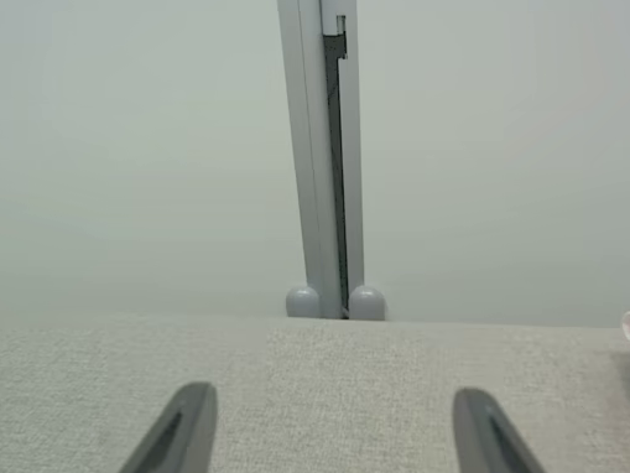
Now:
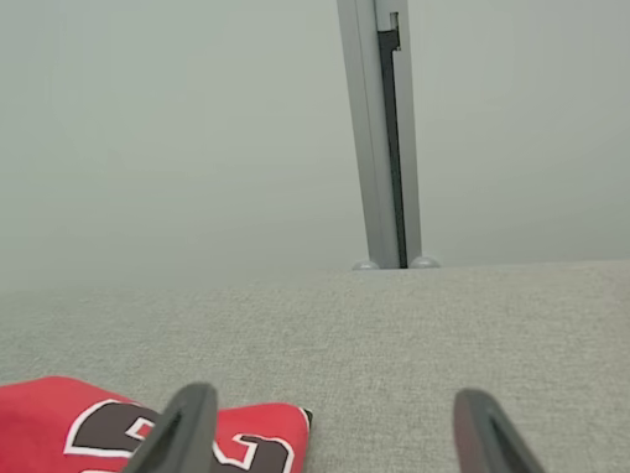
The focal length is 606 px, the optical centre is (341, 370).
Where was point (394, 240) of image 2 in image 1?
[335, 264]
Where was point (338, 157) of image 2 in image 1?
[275, 171]
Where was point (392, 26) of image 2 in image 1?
[339, 31]
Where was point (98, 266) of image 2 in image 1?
[7, 270]
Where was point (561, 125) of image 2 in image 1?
[521, 155]
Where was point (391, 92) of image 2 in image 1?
[337, 102]
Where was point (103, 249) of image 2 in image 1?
[13, 251]
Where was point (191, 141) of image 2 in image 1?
[111, 140]
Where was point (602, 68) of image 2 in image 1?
[568, 96]
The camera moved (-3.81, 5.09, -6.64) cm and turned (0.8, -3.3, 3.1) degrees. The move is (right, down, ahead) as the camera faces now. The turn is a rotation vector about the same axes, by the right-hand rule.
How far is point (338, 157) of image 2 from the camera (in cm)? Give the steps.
Same point in image 1: (275, 171)
Lens distortion: small
Corrected for the turn = (275, 171) rotated by (-0.8, 3.3, -3.1) degrees = (300, 184)
Shift in x = 300 - 338 = -38 px
Pixels from centre = 300 - 341 = -41 px
Depth = (focal length * move right - pixels from centre * move ahead) / shift = (606 * (-3.81) - (-41) * (-6.64)) / (-38) = (-2308.86 - 272.24) / (-38) = -2581.1 / (-38) = 67.9 cm
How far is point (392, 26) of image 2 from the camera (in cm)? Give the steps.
Same point in image 1: (339, 31)
Lens distortion: small
Corrected for the turn = (339, 31) rotated by (-0.8, 3.3, -3.1) degrees = (356, 41)
Shift in x = 356 - 392 = -36 px
Pixels from centre = 356 - 341 = 15 px
Depth = (focal length * move right - pixels from centre * move ahead) / shift = (606 * (-3.81) - 15 * (-6.64)) / (-36) = (-2308.86 - (-99.6)) / (-36) = -2209.26 / (-36) = 61.4 cm
